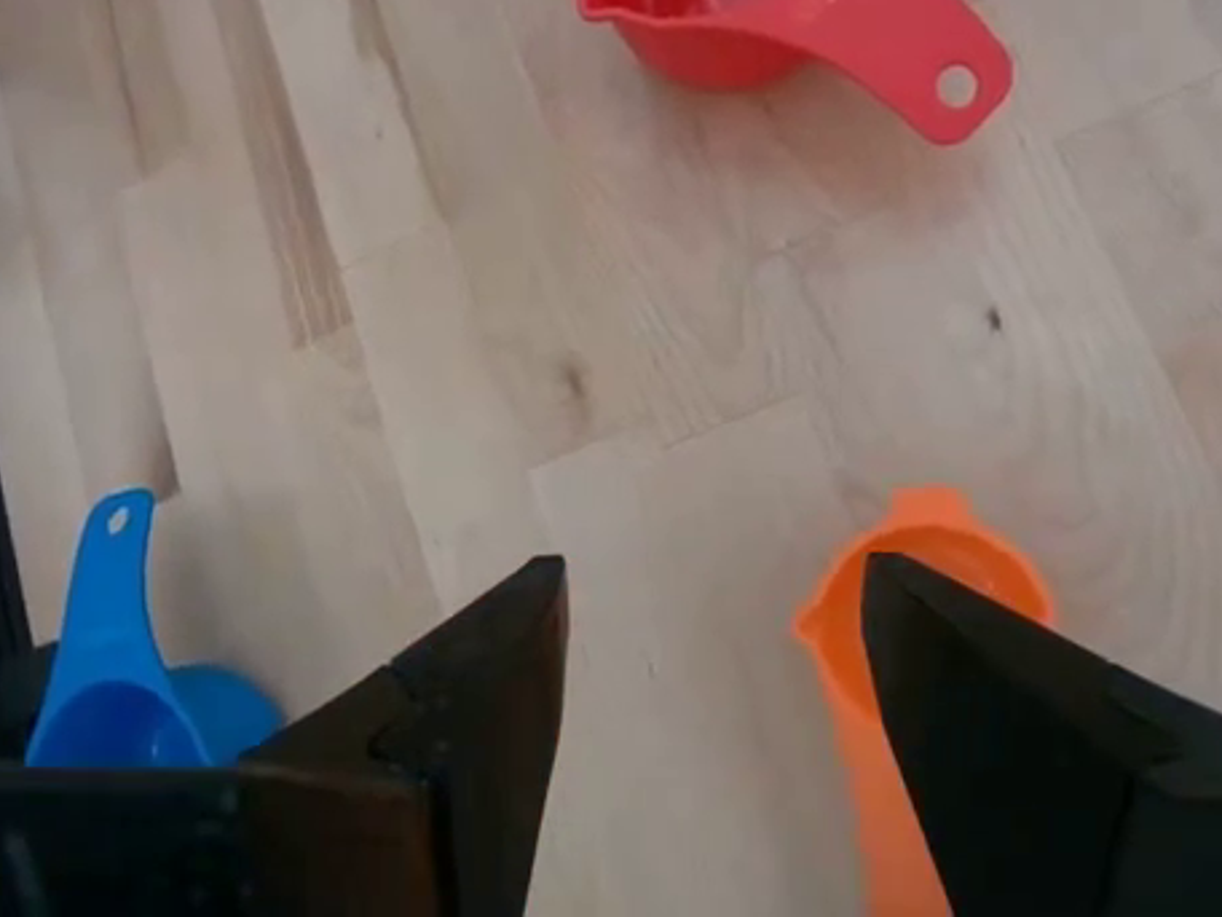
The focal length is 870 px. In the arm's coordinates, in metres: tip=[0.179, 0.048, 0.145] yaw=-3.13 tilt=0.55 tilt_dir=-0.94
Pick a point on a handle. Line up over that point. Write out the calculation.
Handle: at (883, 20)
Spot straight below the gripper: (847, 541)
Offset right in the image ≈ 0.016 m
Offset up in the image ≈ 0.133 m
Image right, in the arm's axes = (cos(yaw), sin(yaw)) = (cos(-3.13), sin(-3.13)) = (-1.000, -0.012)
Image up, in the arm's axes = (-sin(yaw), cos(yaw)) = (0.012, -1.000)
Move = offset right * image right + offset up * image up = 0.016 * (-1.000, -0.012) + 0.133 * (0.012, -1.000) = (-0.014, -0.133) m
Target = tip + move = (0.179, 0.048) + (-0.014, -0.133) = (0.165, -0.085) m
Distance to move = sqrt((-0.014)^2 + (-0.133)^2) = 0.134 m
Already lined up (within 0.02 m)? 0.134 >= 0.02, so no
